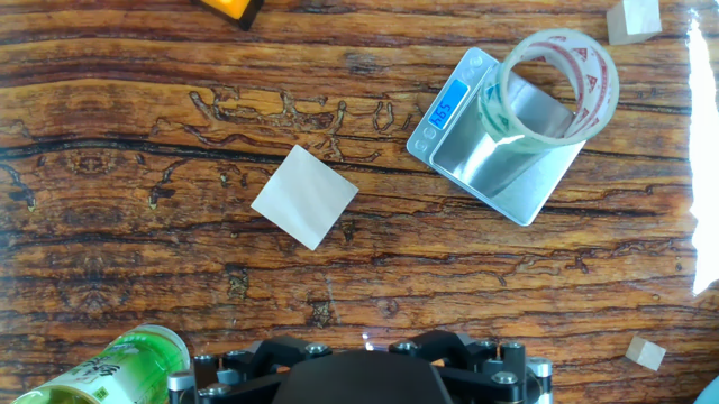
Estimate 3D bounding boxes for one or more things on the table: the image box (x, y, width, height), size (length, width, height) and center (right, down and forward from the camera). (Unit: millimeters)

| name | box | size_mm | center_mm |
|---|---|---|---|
| small wooden cube | [626, 336, 40, 35] | [21, 20, 20] | [245, 130, 434] |

